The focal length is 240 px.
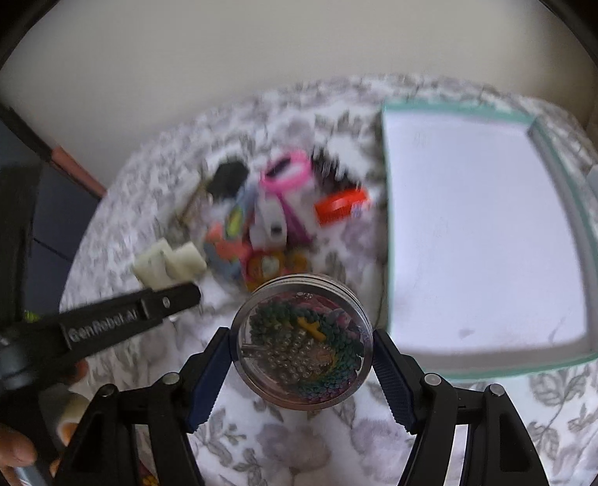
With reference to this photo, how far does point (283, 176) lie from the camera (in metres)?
0.284

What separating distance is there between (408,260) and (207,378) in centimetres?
16.7

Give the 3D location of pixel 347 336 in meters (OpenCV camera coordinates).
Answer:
(0.021, 0.040, 0.097)

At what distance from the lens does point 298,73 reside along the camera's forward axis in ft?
1.343

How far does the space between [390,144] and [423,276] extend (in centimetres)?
16.1

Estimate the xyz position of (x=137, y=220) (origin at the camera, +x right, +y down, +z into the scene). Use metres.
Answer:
(-0.318, -0.054, 0.397)

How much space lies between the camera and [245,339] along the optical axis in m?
0.104

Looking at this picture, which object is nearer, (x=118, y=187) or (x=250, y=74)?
(x=250, y=74)

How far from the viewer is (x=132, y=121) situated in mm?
630

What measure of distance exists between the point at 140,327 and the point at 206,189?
23.5cm

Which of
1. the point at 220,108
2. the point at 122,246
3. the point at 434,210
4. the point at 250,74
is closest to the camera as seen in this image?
the point at 434,210

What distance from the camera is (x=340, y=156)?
269mm

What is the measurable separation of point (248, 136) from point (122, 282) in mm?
322

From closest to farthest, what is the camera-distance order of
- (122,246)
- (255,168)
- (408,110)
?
(408,110) < (255,168) < (122,246)

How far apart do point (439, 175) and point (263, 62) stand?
0.430 metres

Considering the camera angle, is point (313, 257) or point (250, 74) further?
point (250, 74)

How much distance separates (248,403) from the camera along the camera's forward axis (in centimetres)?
16.7

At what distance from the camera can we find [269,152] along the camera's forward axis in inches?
12.69

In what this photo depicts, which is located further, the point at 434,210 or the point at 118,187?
the point at 118,187

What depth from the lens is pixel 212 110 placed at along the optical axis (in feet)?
1.744

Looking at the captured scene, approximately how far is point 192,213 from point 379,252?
0.812 feet

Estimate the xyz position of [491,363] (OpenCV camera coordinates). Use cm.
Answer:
(14.2, 8.4, 11.6)

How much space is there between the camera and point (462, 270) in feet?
0.519
